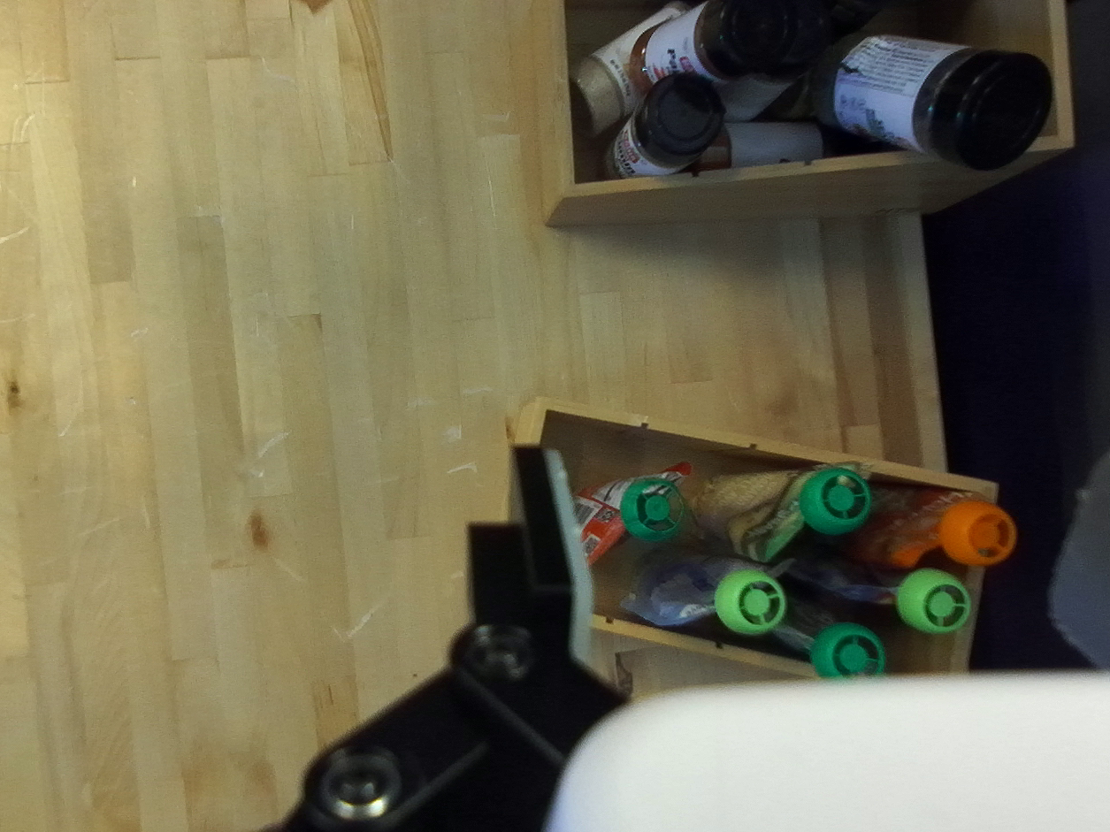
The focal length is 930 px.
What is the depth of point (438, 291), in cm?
60.2
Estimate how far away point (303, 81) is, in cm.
59.8
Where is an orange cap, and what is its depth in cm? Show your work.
Location: (977, 529)
Opposite edges: (977, 500), (977, 565)
Size in the image = 565 − 500 = 65 px
Actual size ≈ 3.1 cm
Depth = focal length × actual size / size in the image = 930 × 3.1 / 65 = 44.4 cm
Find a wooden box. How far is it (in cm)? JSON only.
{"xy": [889, 180], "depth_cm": 54.6}
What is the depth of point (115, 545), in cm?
58.2
